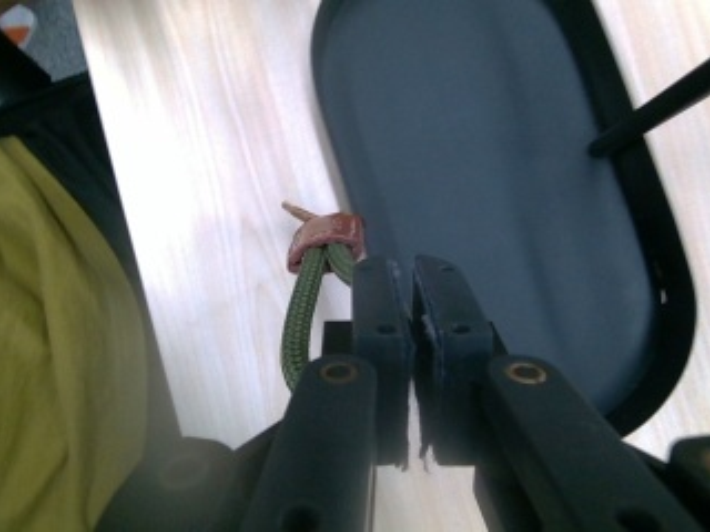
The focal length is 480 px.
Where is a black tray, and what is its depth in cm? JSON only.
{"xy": [471, 94], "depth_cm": 27.9}
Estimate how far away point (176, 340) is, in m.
0.292
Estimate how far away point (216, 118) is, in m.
0.292
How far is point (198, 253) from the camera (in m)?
0.292
